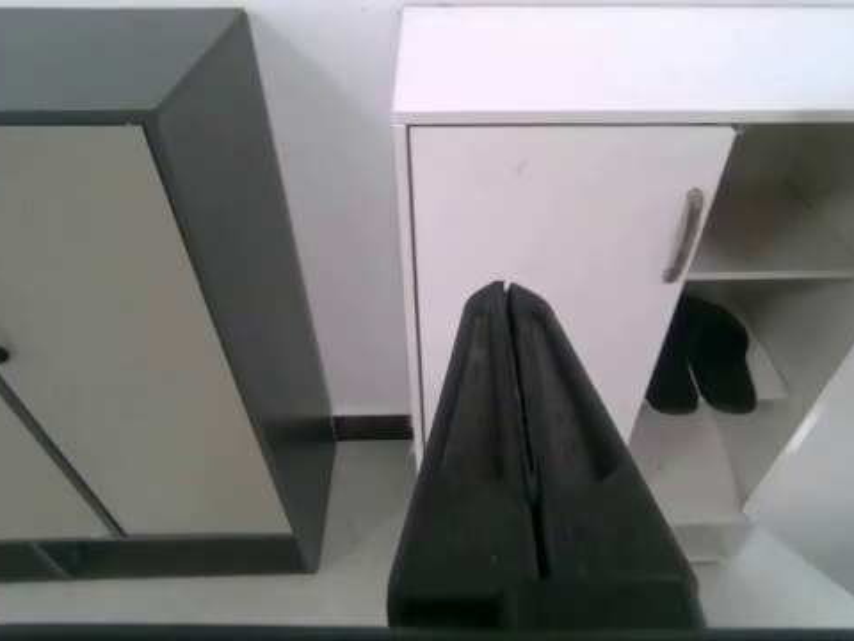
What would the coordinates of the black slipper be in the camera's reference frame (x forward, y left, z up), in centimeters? [79.9, -36.3, -5.4]
